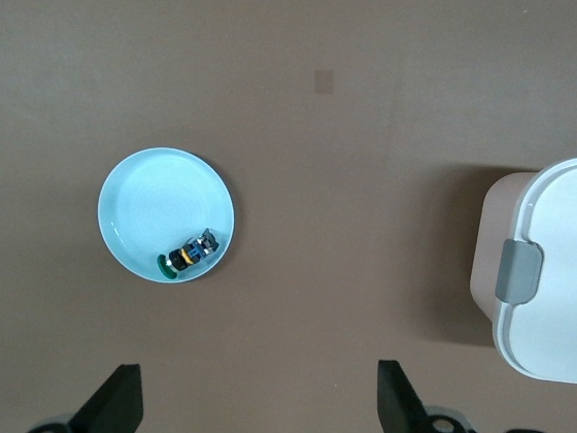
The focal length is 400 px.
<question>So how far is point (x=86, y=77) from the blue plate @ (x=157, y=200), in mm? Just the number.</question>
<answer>184</answer>
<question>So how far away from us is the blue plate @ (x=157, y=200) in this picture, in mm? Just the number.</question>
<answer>547</answer>
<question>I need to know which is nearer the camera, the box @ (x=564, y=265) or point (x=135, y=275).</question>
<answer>box @ (x=564, y=265)</answer>
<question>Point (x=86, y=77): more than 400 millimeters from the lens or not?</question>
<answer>Yes</answer>
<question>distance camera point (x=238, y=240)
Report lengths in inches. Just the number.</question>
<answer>21.8</answer>
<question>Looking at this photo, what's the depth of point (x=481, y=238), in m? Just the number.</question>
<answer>0.516</answer>
